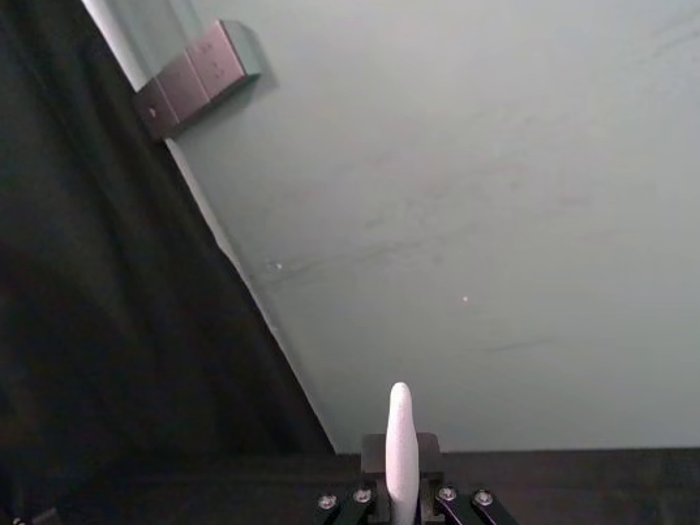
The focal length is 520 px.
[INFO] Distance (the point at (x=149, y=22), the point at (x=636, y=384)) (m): 0.970
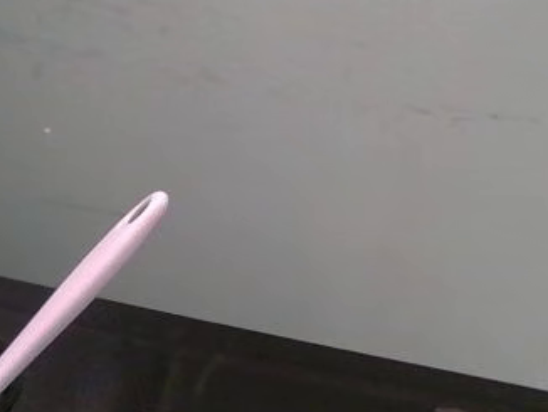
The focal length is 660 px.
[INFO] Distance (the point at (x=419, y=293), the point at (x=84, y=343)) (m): 0.487
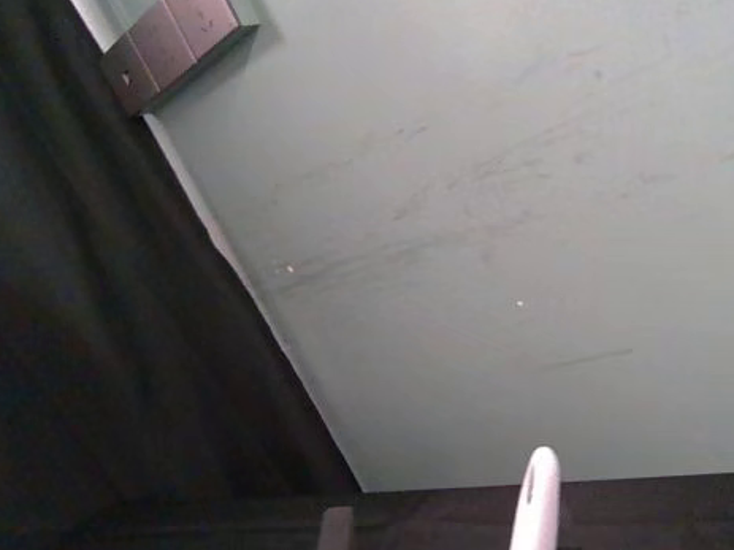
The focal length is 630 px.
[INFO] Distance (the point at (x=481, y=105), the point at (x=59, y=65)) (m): 0.614
